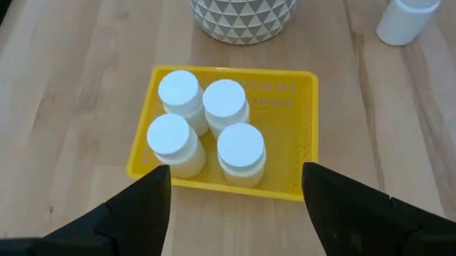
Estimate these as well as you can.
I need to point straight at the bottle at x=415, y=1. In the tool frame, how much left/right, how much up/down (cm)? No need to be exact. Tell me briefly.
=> Move 18 centimetres to the right and 7 centimetres up.
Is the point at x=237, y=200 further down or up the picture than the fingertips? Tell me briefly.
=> In the picture, the point at x=237, y=200 appears further down.
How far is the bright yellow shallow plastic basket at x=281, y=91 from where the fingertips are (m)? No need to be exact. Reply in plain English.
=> Straight-line range from the fingertips to the bright yellow shallow plastic basket at x=281, y=91: 0.18 metres.
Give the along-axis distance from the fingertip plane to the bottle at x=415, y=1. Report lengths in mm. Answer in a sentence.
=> Along where the gripper points, the separation between its tips and the bottle at x=415, y=1 is 193 millimetres.
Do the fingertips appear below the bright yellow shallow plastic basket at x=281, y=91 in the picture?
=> Yes.
